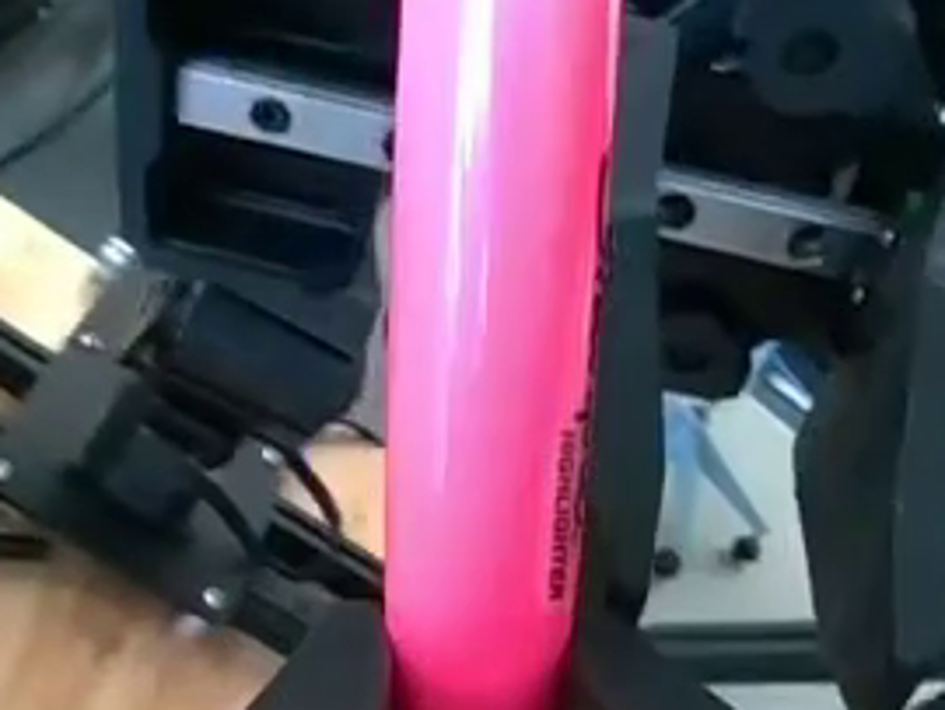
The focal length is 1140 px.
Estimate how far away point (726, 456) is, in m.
2.965
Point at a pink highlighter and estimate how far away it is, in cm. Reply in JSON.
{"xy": [509, 26], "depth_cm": 8.7}
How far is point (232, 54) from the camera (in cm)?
16.8
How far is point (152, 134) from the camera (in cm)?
16.8
